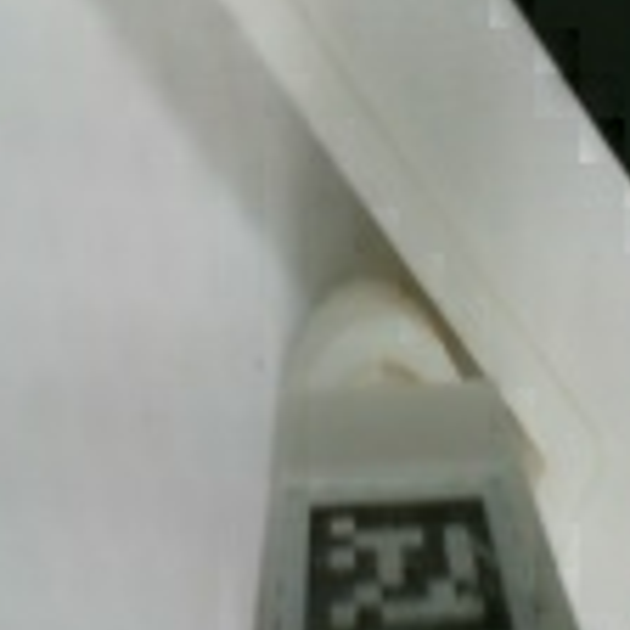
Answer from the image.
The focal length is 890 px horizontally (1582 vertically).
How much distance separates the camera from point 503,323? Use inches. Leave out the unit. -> 5.2
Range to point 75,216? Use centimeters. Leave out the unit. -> 15.5
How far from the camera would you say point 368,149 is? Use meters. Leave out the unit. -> 0.131
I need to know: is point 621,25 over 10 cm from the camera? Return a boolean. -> true
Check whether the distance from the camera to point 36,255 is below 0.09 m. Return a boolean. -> false
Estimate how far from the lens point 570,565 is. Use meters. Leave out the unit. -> 0.136
